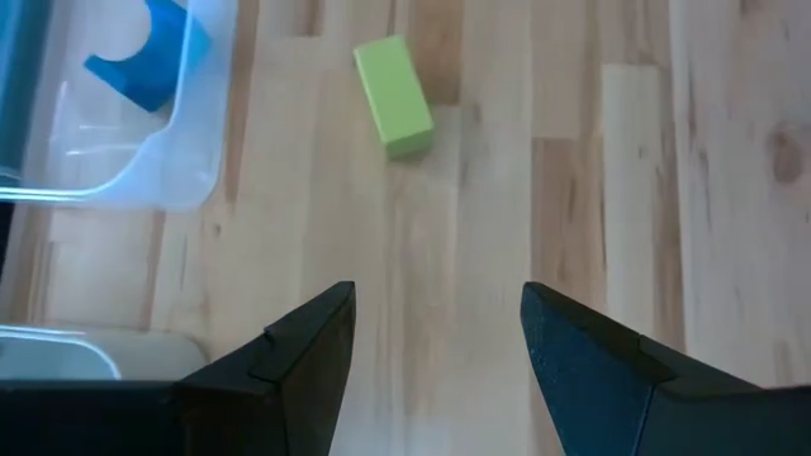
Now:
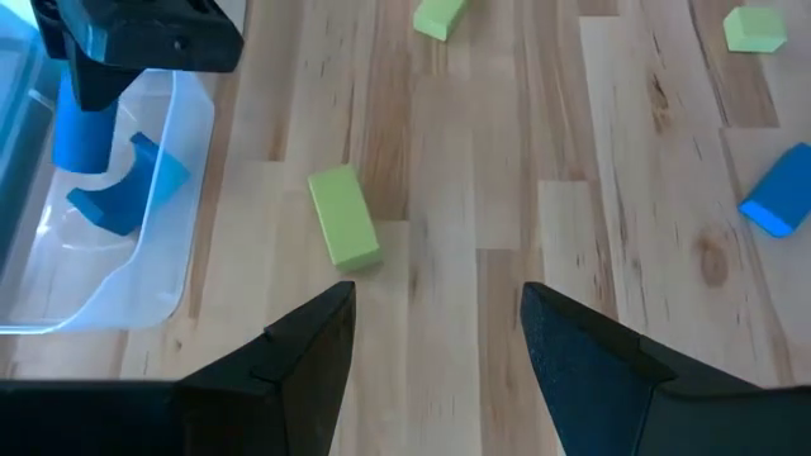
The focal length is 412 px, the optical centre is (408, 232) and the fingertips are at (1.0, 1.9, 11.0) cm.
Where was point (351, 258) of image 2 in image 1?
[402, 138]
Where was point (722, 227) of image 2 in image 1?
[804, 120]
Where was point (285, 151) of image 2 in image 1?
[323, 23]
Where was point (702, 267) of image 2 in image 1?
[775, 163]
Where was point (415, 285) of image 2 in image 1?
[465, 174]
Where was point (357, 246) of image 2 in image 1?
[410, 123]
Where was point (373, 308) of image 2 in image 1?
[422, 195]
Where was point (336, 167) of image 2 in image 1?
[386, 37]
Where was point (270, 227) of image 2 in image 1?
[310, 108]
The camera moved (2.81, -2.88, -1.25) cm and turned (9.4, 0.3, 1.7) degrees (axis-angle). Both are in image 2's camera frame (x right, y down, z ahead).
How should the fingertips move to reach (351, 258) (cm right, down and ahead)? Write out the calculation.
Match in image 1: (402, 138)
Lens distortion: small
With the camera's turn undone = (402, 138) rotated by (-9.4, -0.3, -1.7) degrees = (398, 207)
Parallax in y = 207 - 258 = -51 px
Pixels from centre = 207 - 232 = -25 px
Depth = (focal length * move down - pixels from centre * move ahead) / parallax = (412 * (-2.88) - (-25) * (-1.25)) / (-51) = (-1186.56 - 31.25) / (-51) = -1217.81 / (-51) = 23.9 cm
Right of the camera = (x - centre x) * depth / focal length = (351 - 408) * 23.9 / 412 = -3.3 cm
Down from the camera = (y - centre y) * depth / focal length = (258 - 232) * 23.9 / 412 = 1.5 cm
From the fingertips = (right, down, depth) - fingertips = (-3.3, 1.5, 23.9) - (1.0, 1.9, 11.0) = (-4.3, -0.4, 12.9) cm
If I closed now, would that point be between the fingertips? no
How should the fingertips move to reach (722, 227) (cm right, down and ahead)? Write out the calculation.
Match in image 1: (804, 120)
Lens distortion: small
With the camera's turn undone = (804, 120) rotated by (-9.4, -0.3, -1.7) degrees = (785, 179)
Parallax in x = 785 - 722 = 63 px
Pixels from centre = 785 - 408 = 377 px
Depth = (focal length * move right - pixels from centre * move ahead) / parallax = (412 * 2.81 - 377 * (-1.25)) / 63 = (1157.72 - (-471.25)) / 63 = 1628.97 / 63 = 25.9 cm
Right of the camera: about 20.0 cm
Down from the camera: about -0.3 cm
From the fingertips = (right, down, depth) - fingertips = (20.0, -0.3, 25.9) - (1.0, 1.9, 11.0) = (19.0, -2.2, 14.9) cm
If I closed now, would that point be between the fingertips? no
